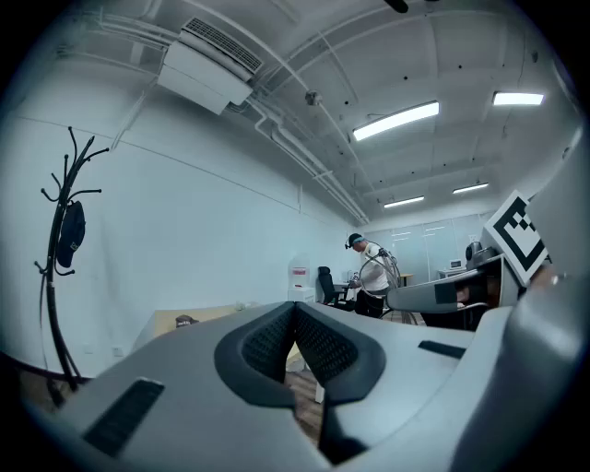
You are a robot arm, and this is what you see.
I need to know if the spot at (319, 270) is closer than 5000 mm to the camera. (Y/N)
Y.
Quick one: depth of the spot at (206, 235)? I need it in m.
That's 1.376 m.
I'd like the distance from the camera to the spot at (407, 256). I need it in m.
Looks like 4.369 m.
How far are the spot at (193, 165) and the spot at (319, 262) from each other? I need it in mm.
About 2838 mm apart.
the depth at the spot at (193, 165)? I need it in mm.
Roughly 1305 mm from the viewpoint.
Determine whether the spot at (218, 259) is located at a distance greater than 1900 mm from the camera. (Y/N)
N.
